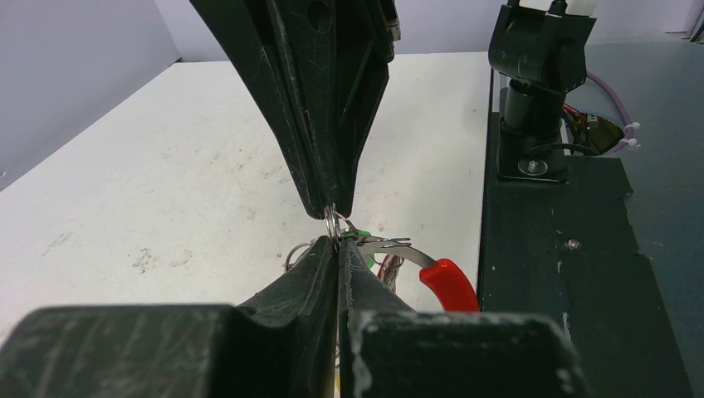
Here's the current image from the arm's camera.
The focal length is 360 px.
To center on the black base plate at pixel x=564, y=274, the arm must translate right.
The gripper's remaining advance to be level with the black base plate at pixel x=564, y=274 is 0.07m.
